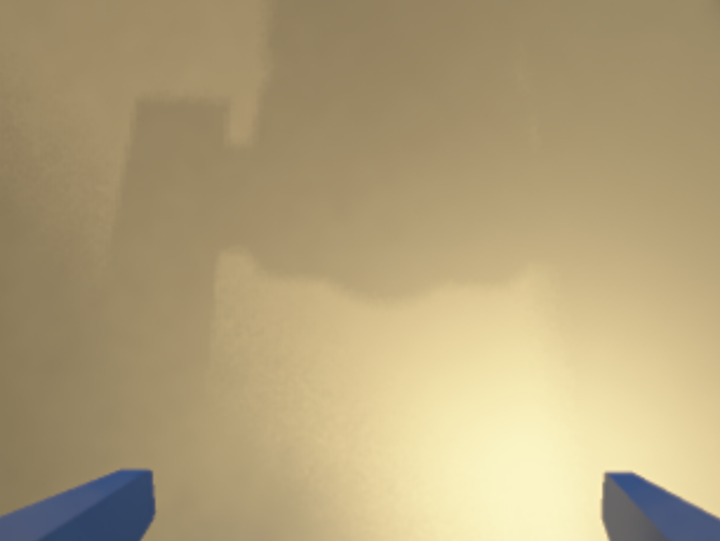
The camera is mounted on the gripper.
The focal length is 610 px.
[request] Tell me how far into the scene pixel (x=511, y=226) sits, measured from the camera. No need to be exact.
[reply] 15 cm
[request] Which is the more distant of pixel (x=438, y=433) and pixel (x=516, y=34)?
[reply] pixel (x=516, y=34)
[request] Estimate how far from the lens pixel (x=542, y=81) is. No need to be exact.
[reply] 17 cm
